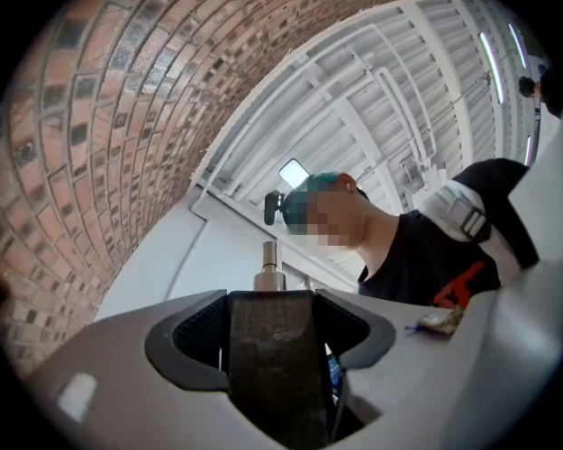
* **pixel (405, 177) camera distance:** 5.0 ft.
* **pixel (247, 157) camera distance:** 4.9 ft.
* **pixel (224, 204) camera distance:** 5.5 ft.
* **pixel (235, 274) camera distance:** 4.1 ft.
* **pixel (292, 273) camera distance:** 7.6 ft.
